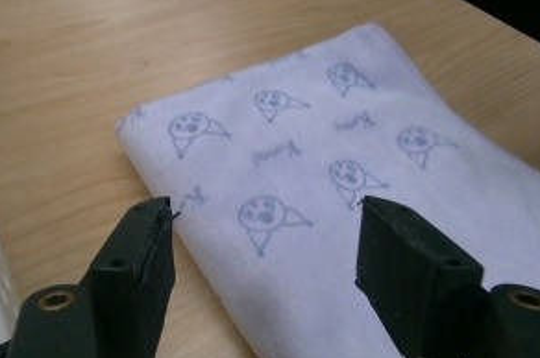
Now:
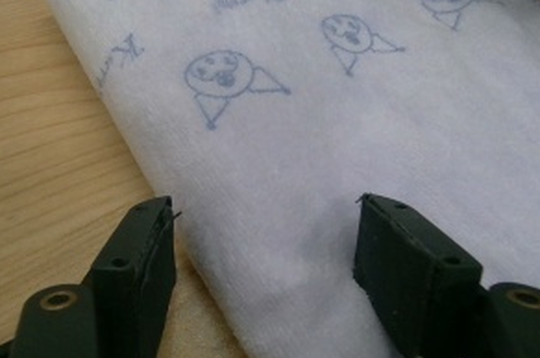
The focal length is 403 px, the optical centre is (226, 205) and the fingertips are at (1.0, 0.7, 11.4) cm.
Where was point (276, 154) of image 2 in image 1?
[306, 268]
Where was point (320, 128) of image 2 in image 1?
[335, 248]
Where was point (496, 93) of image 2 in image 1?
[454, 219]
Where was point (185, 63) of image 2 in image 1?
[238, 208]
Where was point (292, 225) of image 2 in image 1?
[319, 323]
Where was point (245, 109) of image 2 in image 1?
[282, 239]
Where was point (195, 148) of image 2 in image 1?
[251, 270]
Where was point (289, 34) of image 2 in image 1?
[307, 179]
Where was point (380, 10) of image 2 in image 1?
[369, 154]
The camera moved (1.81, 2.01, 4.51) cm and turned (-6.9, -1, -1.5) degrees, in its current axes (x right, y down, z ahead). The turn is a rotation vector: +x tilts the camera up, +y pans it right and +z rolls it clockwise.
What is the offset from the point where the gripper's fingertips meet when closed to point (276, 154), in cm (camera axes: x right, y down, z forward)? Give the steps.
In image 1: (306, 268)
Lens distortion: small
Corrected for the turn = (306, 268) rotated by (6.9, 1, 1.5) degrees = (311, 221)
Shift in y = 221 − 154 = 67 px
Pixels from centre = 221 − 205 = 16 px
Depth = (focal length × move down − pixels from centre × move ahead) ÷ shift = (403 × 2.01 − 16 × 4.51) ÷ 67 = (810.03 − 72.16) ÷ 67 = 737.87 ÷ 67 = 11.0 cm
Right of the camera = (x − centre x) × depth ÷ focal length = (276 − 226) × 11.0 ÷ 403 = 1.4 cm
Down from the camera = (y − centre y) × depth ÷ focal length = (154 − 205) × 11.0 ÷ 403 = -1.4 cm
Offset = (right, down, depth) − fingertips = (1.4, -1.4, 11.0) − (1.0, 0.7, 11.4) = (0.4, -2.1, -0.4) cm
Is that point where the fingertips would close? no
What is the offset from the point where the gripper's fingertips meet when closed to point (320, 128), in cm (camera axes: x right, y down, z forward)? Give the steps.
In image 1: (335, 248)
Lens distortion: small
Corrected for the turn = (335, 248) rotated by (6.9, 1, 1.5) degrees = (341, 202)
Shift in y = 202 − 128 = 74 px
Pixels from centre = 202 − 205 = -3 px
Depth = (focal length × move down − pixels from centre × move ahead) ÷ shift = (403 × 2.01 − (-3) × 4.51) ÷ 74 = (810.03 − (-13.53)) ÷ 74 = 823.56 ÷ 74 = 11.1 cm
Right of the camera = (x − centre x) × depth ÷ focal length = (320 − 226) × 11.1 ÷ 403 = 2.6 cm
Down from the camera = (y − centre y) × depth ÷ focal length = (128 − 205) × 11.1 ÷ 403 = -2.1 cm
Offset = (right, down, depth) − fingertips = (2.6, -2.1, 11.1) − (1.0, 0.7, 11.4) = (1.6, -2.8, -0.3) cm
Is that point where the fingertips would close? no
